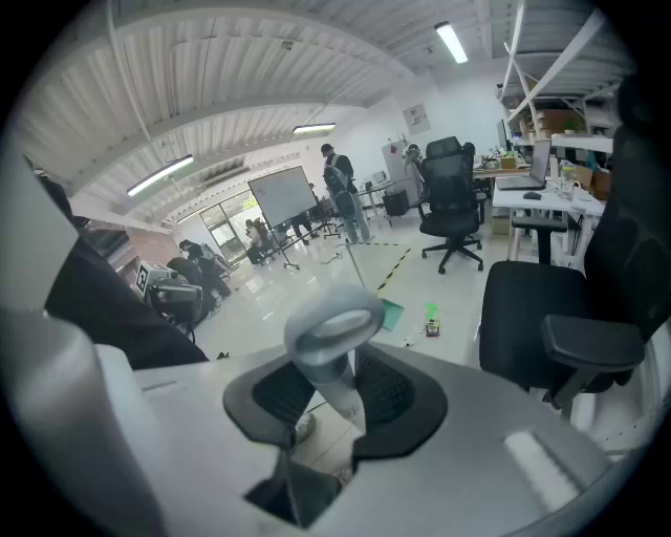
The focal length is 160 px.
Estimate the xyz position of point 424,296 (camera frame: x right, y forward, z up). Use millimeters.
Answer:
(738, 1240, -270)

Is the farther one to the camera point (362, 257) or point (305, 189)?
point (305, 189)

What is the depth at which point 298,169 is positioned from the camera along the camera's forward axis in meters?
2.91

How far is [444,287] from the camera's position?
1.21 meters

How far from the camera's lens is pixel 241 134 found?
2521 millimetres

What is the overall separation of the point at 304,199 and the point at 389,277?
237.1 cm

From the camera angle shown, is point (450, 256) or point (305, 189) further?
point (305, 189)

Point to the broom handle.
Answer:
[337, 388]

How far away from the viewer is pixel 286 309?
189.5 cm

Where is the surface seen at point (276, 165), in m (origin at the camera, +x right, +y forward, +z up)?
(-2.203, 4.925, 3.576)

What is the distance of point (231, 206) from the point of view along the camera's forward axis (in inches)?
203.34

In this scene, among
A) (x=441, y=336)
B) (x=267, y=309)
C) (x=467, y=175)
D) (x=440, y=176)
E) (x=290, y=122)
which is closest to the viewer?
(x=441, y=336)

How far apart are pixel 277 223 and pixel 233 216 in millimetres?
4047

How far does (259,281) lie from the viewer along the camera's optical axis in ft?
10.41

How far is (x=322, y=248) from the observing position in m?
3.38

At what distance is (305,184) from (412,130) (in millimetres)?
2673

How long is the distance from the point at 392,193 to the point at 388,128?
1.72 meters

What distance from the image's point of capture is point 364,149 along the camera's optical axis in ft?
12.42
